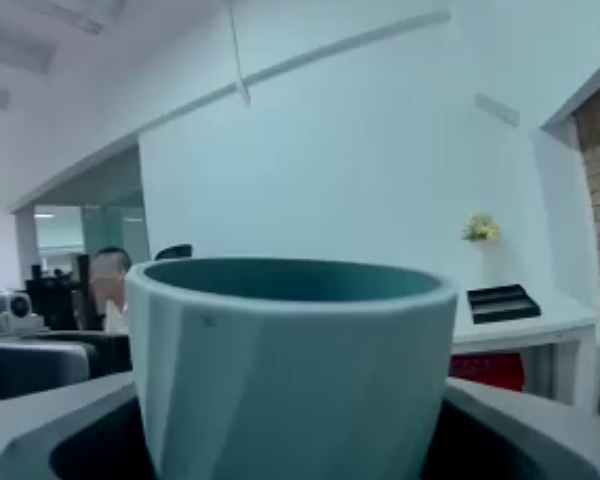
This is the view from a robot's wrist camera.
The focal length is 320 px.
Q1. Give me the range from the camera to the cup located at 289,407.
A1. Approximately 0.2 feet

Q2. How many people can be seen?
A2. There is one person in view.

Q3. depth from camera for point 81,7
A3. Approximately 6.2 feet

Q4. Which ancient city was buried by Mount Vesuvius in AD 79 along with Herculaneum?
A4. Pompeii was buried by the eruption along with Herculaneum.

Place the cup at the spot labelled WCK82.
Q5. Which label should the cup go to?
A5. WCK82.

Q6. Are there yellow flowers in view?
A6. Yes, there are.

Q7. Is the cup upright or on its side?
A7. It's upright.

